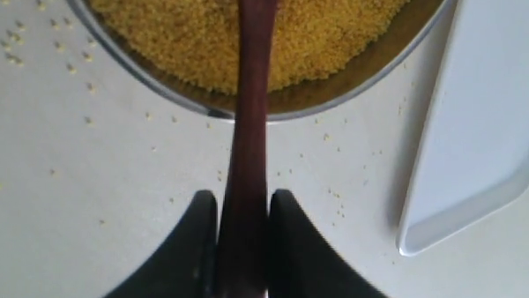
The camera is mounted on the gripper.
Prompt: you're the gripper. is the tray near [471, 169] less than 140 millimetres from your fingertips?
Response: No.

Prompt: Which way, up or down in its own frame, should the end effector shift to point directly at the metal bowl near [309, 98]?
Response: Up.

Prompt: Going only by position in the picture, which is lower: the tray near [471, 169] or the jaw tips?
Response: The jaw tips.

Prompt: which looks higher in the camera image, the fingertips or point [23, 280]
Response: The fingertips.

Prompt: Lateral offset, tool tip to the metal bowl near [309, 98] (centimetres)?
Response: Right 2.1 centimetres.

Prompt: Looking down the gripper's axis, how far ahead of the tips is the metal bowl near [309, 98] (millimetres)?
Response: 30 millimetres.

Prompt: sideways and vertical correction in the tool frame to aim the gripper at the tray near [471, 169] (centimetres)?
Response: Right 19.0 centimetres / down 10.3 centimetres.

